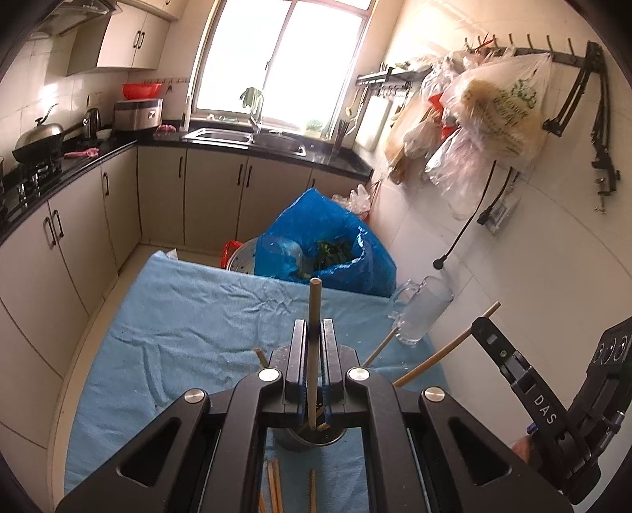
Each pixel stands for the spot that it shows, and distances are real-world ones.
**Question:** Kindly provide the distance between the spot at pixel (511, 345) and the spot at pixel (380, 112).
**Answer:** approx 148.8 centimeters

**Question:** Please determine whether the spot at pixel (506, 195) is closer to the camera than the spot at pixel (380, 112). True or false?
**Answer:** true

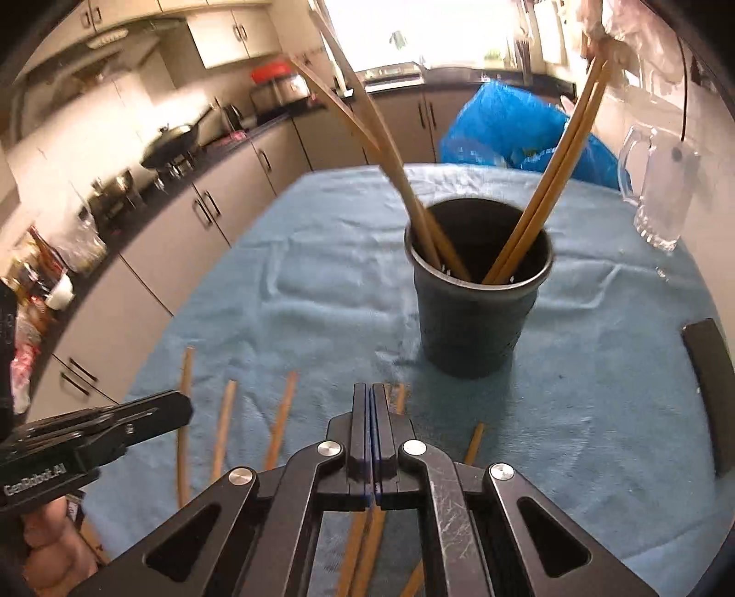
**Question:** Kindly provide the distance between the spot at pixel (599, 353) and the spot at pixel (156, 322).
**Answer:** approx 111.6 centimeters

**Question:** Please determine whether the spot at pixel (378, 365) is closer to the camera than the spot at pixel (248, 223). True or false?
**Answer:** true

